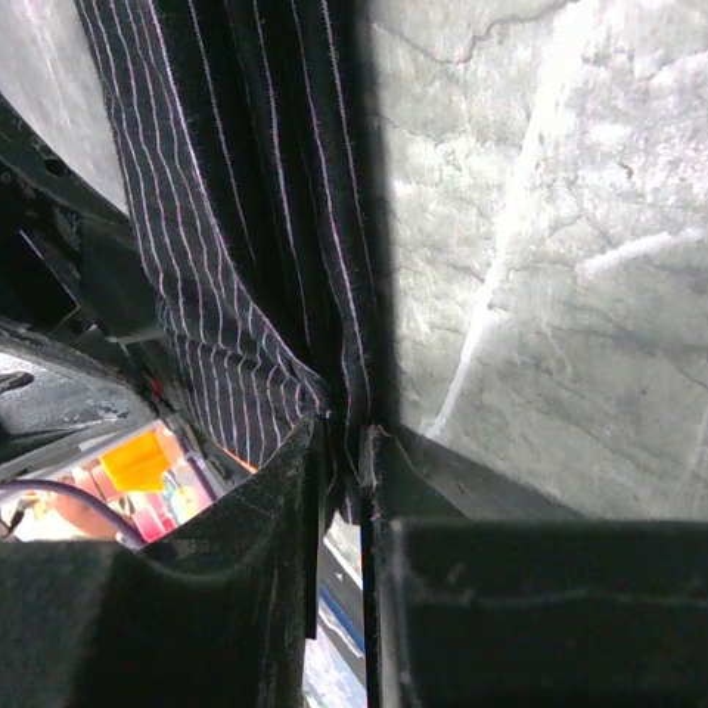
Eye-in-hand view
- forward end effector travel left to the striped cloth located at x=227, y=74: 26 millimetres
- the striped cloth lateral side vs the fingertips: left
